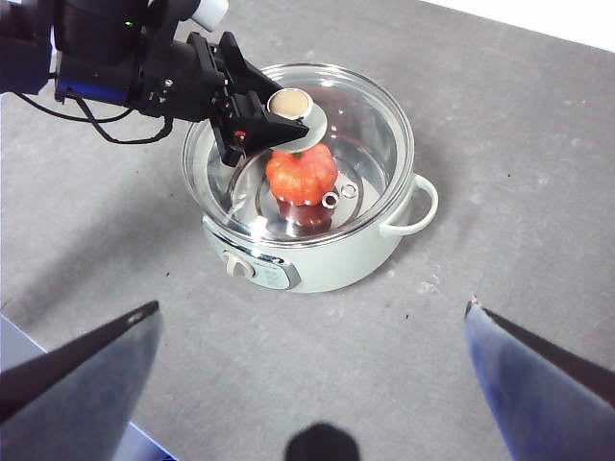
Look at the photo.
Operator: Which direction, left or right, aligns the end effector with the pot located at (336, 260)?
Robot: right
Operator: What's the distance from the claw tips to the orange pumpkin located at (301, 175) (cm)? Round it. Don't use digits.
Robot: thirty-six centimetres
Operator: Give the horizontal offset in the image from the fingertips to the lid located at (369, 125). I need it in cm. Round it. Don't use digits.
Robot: seven centimetres right
